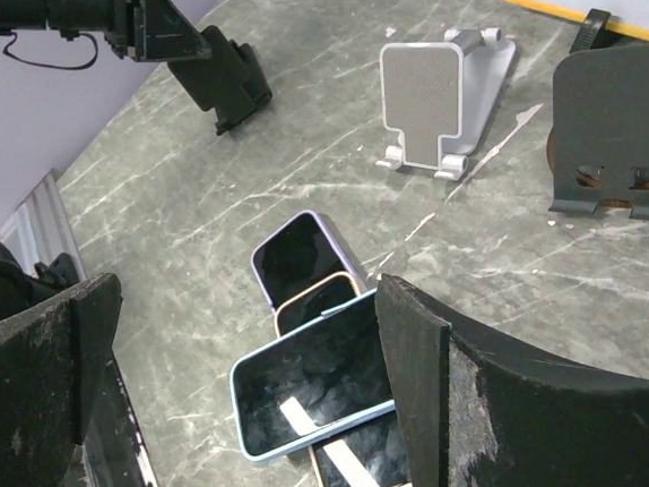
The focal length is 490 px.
If the robot picked up the dark grey bracket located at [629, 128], would it need to carry it left or right to reach the purple-cased phone?
left

Camera-relative depth: does the dark grey bracket move closer or farther to get to the purple-cased phone?
farther

Judging by the image, which way, down or up, should the dark grey bracket go to reach the purple-cased phone?
down

